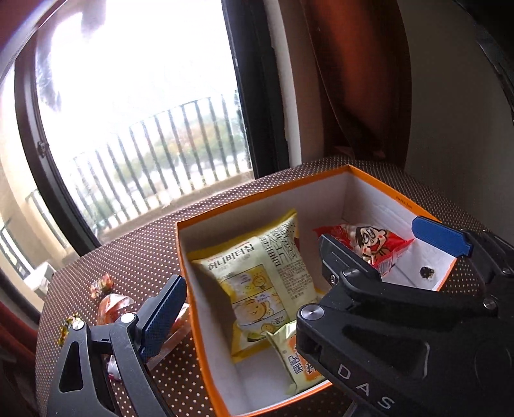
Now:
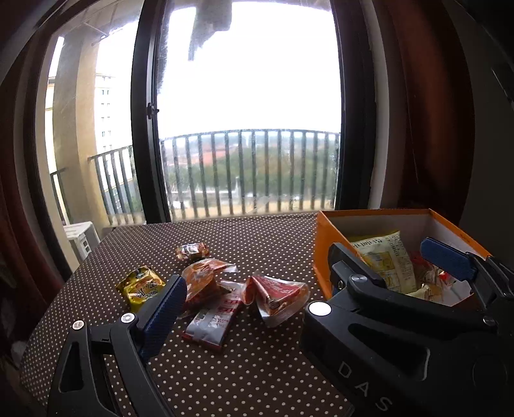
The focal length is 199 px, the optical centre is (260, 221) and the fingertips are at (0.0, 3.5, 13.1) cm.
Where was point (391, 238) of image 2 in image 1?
[271, 237]
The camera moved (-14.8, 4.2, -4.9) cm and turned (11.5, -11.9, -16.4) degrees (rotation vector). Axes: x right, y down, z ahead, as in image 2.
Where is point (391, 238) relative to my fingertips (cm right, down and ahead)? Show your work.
Match in image 1: (271, 237)
Lens distortion: too large to triangulate
Estimated depth ≈ 24.2 cm
Right of the camera ≈ 18.9 cm
Down from the camera ≈ 2.4 cm
From the fingertips = (right, down, depth) - fingertips = (18.9, 2.4, 24.2) - (0.0, 3.5, 13.1) = (18.9, -1.1, 11.1) cm
Between the fingers? no
